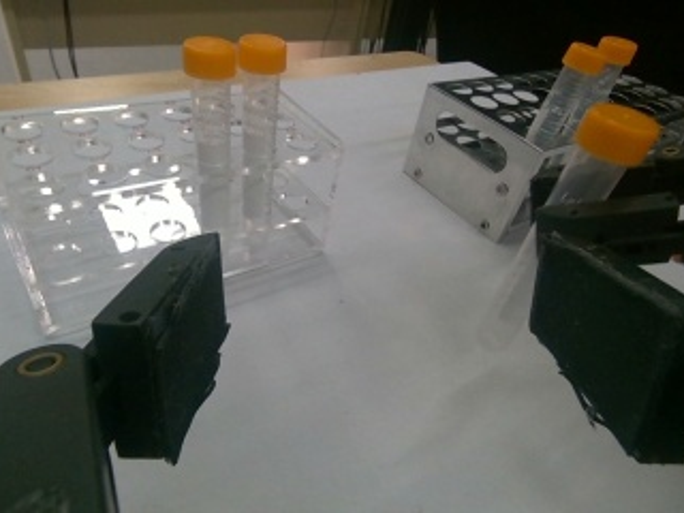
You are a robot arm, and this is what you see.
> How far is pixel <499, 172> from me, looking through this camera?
I'd estimate 308 mm.
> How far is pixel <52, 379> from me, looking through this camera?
I'd estimate 61 mm.
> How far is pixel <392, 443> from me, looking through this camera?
I'd estimate 198 mm.
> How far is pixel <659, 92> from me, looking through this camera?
I'd estimate 414 mm.
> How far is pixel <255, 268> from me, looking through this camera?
I'd estimate 263 mm.
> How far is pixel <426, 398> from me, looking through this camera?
I'd estimate 218 mm.
